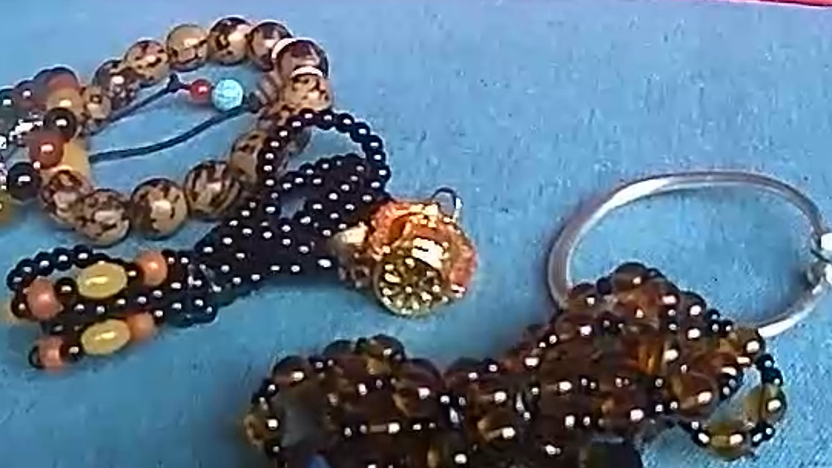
Edge to edge, the gold charm at 412,258 spans 0.021 m.
From where the picture was taken, the gold charm at 412,258 is about 0.154 m away.
